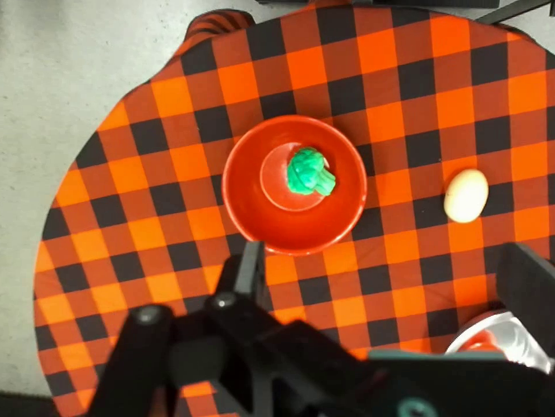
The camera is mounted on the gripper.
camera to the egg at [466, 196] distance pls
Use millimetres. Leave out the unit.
498
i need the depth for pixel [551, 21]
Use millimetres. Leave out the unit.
1094
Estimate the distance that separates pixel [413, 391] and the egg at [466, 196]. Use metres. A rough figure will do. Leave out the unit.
0.47
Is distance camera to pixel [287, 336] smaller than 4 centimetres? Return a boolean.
False
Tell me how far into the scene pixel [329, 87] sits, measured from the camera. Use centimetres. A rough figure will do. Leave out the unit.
50
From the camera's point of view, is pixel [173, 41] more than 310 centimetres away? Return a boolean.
False
